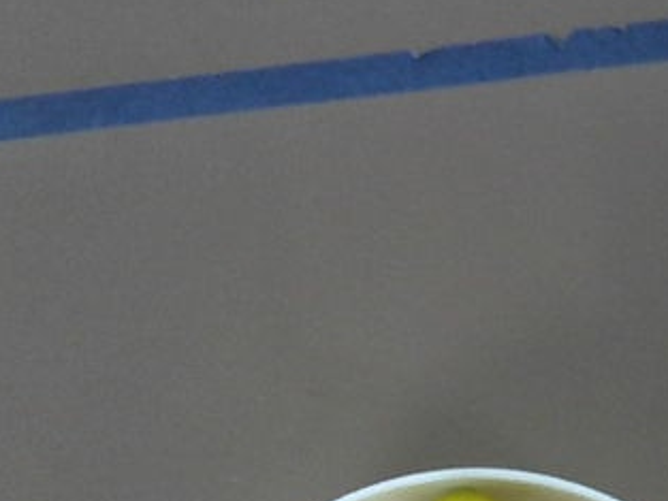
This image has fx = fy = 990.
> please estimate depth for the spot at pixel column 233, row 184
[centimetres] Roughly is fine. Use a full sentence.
In camera coordinates, the spot at pixel column 233, row 184 has a depth of 24 centimetres.
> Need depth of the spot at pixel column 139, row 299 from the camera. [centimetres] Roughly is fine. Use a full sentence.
From where the picture was taken, the spot at pixel column 139, row 299 is about 24 centimetres away.
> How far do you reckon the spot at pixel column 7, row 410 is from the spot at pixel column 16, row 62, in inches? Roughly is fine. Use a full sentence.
The distance of the spot at pixel column 7, row 410 from the spot at pixel column 16, row 62 is about 3 inches.
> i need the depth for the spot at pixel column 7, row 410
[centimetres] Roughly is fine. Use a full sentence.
Measured from the camera, the spot at pixel column 7, row 410 is 24 centimetres away.
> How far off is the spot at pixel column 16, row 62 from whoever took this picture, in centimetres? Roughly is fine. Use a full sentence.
The range from the camera to the spot at pixel column 16, row 62 is 25 centimetres.
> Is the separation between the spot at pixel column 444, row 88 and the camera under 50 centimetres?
Yes
